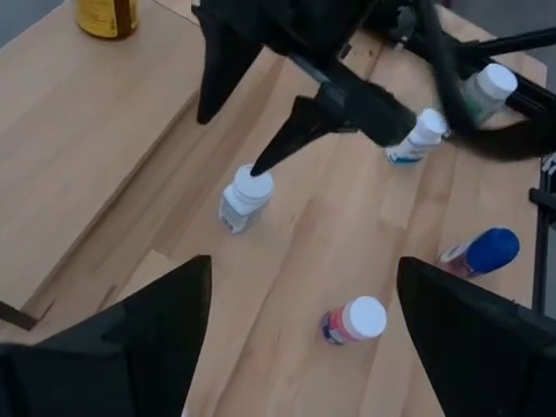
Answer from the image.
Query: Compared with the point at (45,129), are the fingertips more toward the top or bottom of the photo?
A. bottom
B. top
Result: A
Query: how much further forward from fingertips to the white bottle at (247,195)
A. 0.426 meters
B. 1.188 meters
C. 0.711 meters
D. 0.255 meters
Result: D
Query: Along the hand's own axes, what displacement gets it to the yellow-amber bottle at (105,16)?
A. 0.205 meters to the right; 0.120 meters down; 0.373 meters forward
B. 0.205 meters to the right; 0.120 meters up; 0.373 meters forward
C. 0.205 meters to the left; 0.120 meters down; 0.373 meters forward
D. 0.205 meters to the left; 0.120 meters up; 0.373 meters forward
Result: D
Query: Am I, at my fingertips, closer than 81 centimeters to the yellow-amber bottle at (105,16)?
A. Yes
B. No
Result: A
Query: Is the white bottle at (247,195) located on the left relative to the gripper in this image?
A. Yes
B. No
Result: A
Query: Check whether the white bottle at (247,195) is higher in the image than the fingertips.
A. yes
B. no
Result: A
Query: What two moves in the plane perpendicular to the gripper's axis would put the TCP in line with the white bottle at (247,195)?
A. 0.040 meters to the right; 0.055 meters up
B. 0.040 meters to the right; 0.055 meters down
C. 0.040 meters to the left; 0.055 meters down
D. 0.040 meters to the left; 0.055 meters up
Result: C
